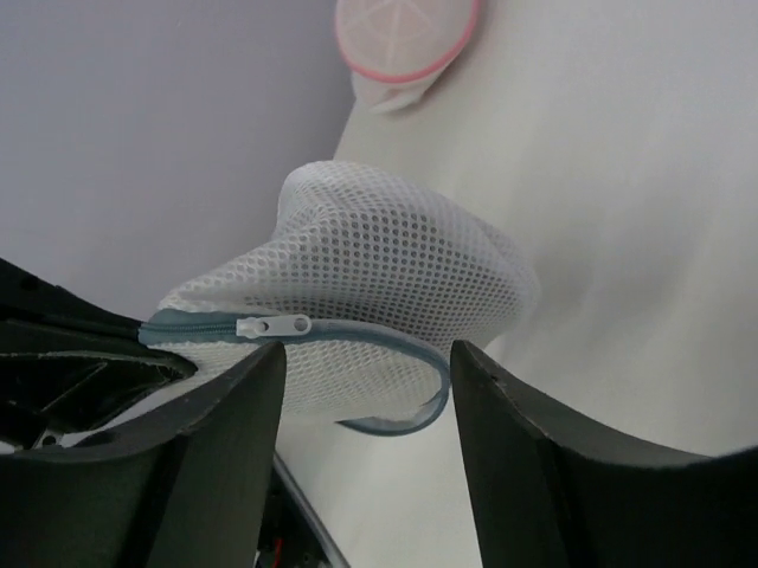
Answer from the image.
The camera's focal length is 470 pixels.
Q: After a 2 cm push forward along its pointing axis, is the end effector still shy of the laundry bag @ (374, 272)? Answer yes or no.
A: yes
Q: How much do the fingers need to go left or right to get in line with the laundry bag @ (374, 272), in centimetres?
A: right: 0.2 cm
